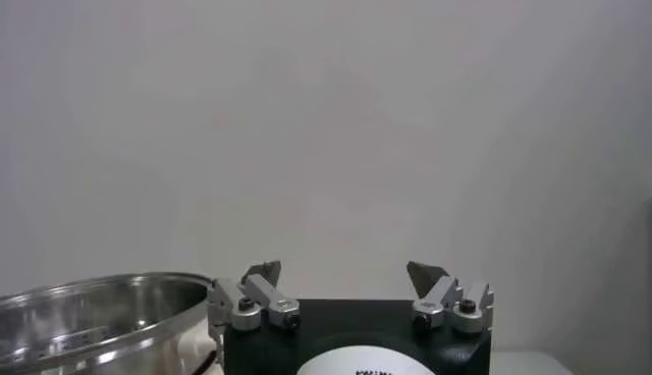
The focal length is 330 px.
How far off is pixel (x=586, y=157) from whoever took this picture?
(1) 122 centimeters
(2) 57 centimeters
(3) 261 centimeters
(2) 57 centimeters
Determine the distance from pixel (x=586, y=157) to pixel (x=286, y=139).
(1) 52 centimeters
(2) 24 centimeters
(1) 52 centimeters
How far from the camera would you say pixel (x=445, y=91) is?
(1) 130 centimeters
(2) 36 centimeters
(3) 85 centimeters
(4) 55 centimeters
(4) 55 centimeters
What's the distance from my viewpoint to pixel (x=276, y=336)?
(1) 13 centimeters
(2) 6 centimeters
(1) 13 centimeters
Between pixel (x=286, y=139) and pixel (x=102, y=331), which is at greater depth?
(1) pixel (x=286, y=139)
(2) pixel (x=102, y=331)
(1) pixel (x=286, y=139)
What's the range from the camera to pixel (x=545, y=106)?
(1) 26 centimeters
(2) 56 centimeters
(3) 119 centimeters
(4) 12 centimeters
(2) 56 centimeters
